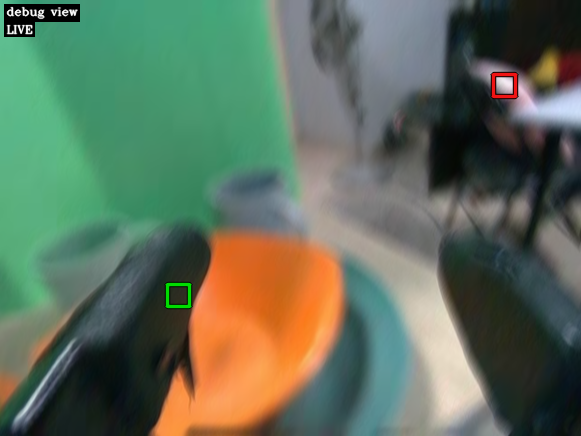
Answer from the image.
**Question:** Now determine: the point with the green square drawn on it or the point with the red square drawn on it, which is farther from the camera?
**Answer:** The point with the red square drawn on it

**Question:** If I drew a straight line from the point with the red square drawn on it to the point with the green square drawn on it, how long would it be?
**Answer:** 115.6 cm

